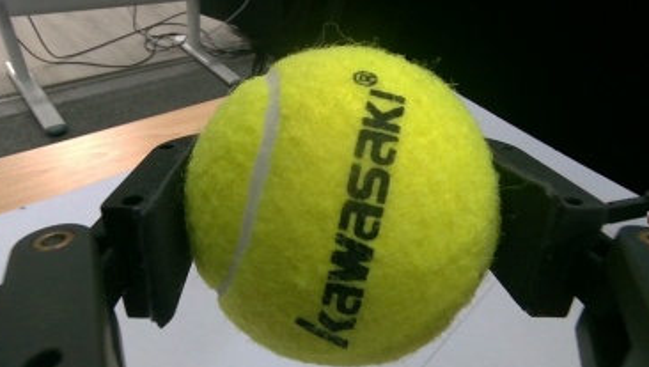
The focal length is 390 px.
The range offset of the point at [382, 38] beyond the point at [550, 293] is 144.2 cm.
The point at [149, 16] is at a depth of 221.8 cm.
Looking through the camera, the point at [600, 183] is about 53.3 cm away.
